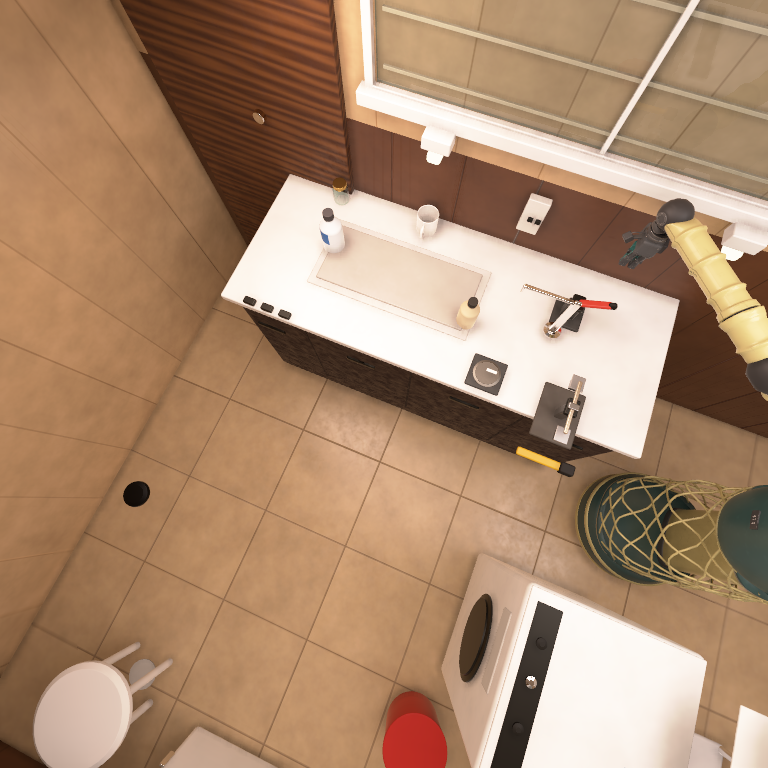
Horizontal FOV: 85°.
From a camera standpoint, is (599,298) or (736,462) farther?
(736,462)

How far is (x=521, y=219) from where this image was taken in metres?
1.579

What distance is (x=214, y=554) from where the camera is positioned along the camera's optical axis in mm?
2309

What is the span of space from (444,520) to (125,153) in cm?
231.3

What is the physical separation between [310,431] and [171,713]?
1.575 metres

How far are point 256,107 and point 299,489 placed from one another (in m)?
1.854

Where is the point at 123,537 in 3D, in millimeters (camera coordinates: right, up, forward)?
(-1468, -865, 2340)

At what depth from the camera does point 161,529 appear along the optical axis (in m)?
2.349

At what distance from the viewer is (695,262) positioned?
1079mm

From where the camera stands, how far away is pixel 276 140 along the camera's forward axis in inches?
67.58

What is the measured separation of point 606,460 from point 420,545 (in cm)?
119.0

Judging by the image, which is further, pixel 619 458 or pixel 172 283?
pixel 619 458

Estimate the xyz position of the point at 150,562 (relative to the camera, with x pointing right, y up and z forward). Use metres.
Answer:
(-1.295, -0.990, 2.302)

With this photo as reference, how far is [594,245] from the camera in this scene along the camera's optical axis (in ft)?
5.255

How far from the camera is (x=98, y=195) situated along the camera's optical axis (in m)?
1.673

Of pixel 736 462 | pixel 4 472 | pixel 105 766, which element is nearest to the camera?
pixel 4 472

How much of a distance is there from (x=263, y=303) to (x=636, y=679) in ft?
6.158

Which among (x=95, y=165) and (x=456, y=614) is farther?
(x=456, y=614)

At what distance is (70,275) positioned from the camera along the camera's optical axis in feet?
5.539

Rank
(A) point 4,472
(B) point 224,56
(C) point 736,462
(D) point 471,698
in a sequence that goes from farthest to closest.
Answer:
(C) point 736,462
(A) point 4,472
(D) point 471,698
(B) point 224,56

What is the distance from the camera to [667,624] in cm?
218.8

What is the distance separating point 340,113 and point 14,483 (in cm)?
203.6

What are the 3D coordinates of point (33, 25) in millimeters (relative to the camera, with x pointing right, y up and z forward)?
(-1069, 1094, 1266)
